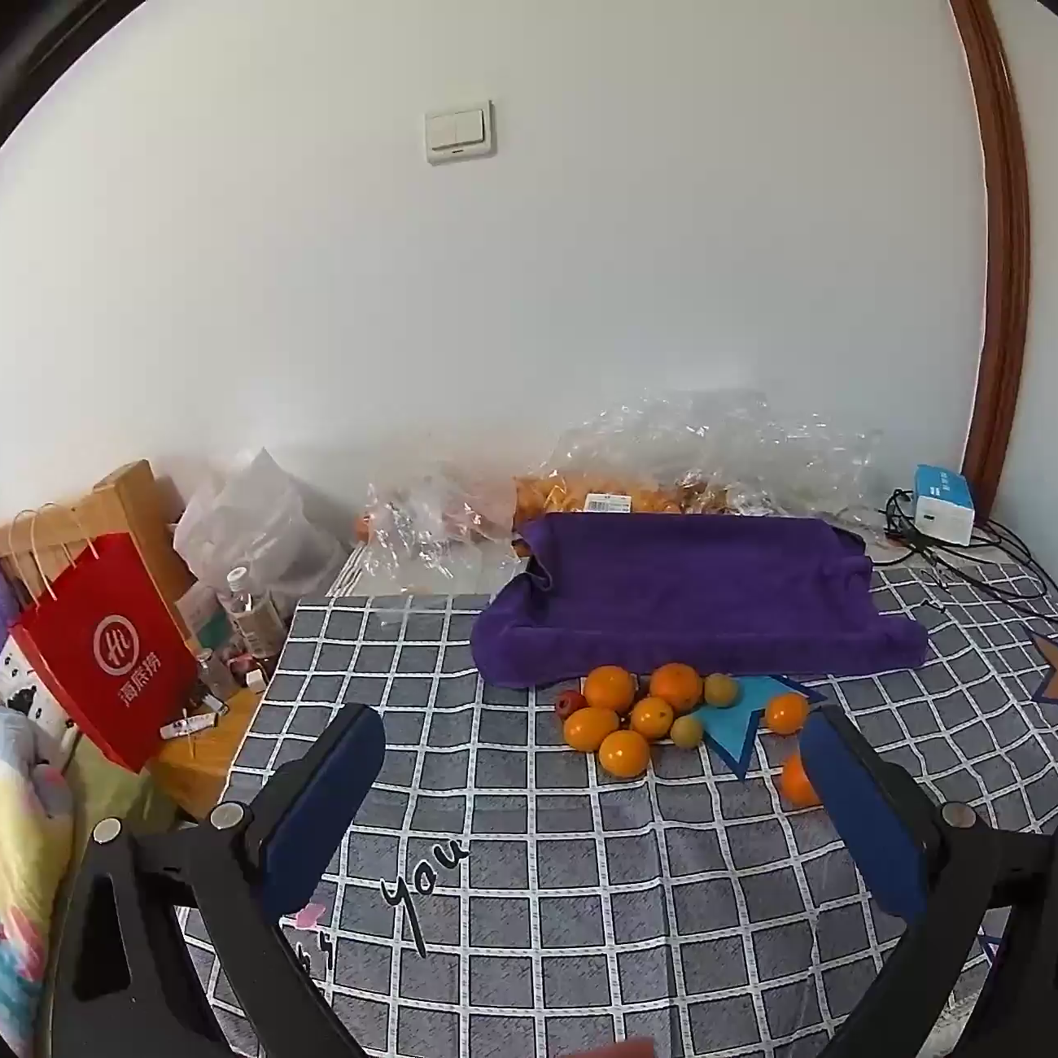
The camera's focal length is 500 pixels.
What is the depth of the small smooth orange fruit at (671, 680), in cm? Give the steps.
Actual size ≈ 4.0 cm
Edges: (656, 670), (699, 700)
Size in pixels = √((699 − 656)² + (700 − 670)²) = 52 px
Depth = focal length × actual size / size in pixels = 500 × 4.0 / 52 = 38.5 cm
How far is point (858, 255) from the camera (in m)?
0.521
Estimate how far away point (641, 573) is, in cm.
52.1
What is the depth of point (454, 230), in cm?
50.9
